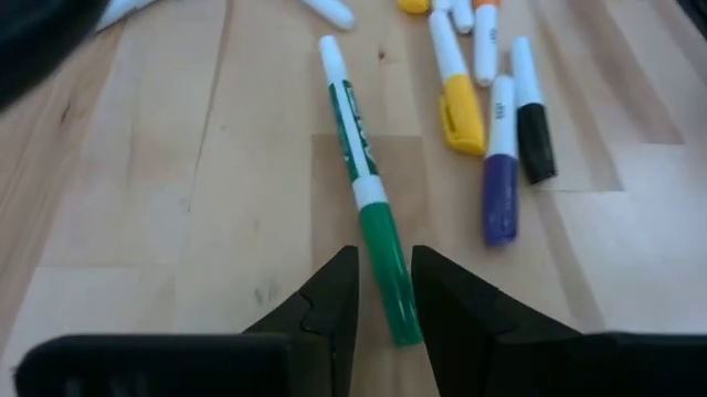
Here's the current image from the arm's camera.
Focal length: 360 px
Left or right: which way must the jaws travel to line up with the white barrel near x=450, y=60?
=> Right
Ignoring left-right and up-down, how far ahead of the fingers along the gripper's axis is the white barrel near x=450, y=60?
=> 0.080 m
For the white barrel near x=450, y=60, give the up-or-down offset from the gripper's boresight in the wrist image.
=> Up by 0.061 m
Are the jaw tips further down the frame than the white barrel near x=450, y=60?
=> Yes
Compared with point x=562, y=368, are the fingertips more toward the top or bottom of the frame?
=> Top
